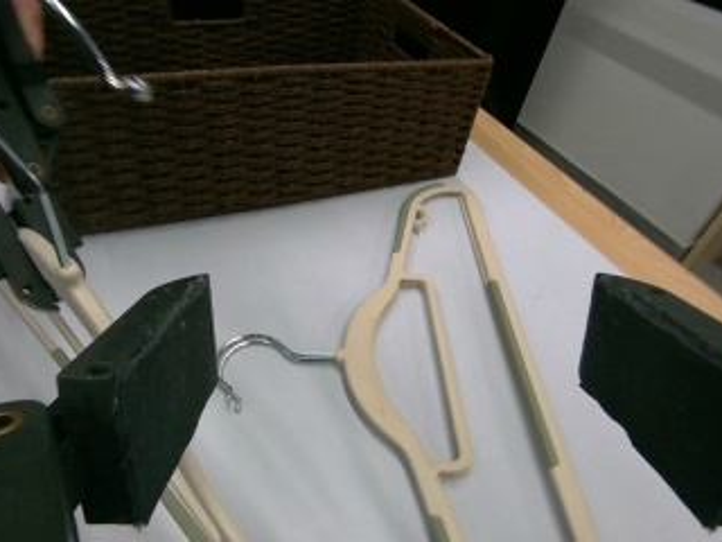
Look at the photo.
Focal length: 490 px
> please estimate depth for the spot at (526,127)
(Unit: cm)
170.4 cm
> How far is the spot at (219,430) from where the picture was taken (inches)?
11.0 in
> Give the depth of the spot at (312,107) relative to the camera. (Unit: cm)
38.3 cm
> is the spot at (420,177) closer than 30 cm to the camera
no
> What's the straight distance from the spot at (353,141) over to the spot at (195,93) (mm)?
136 mm
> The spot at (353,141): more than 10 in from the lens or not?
yes
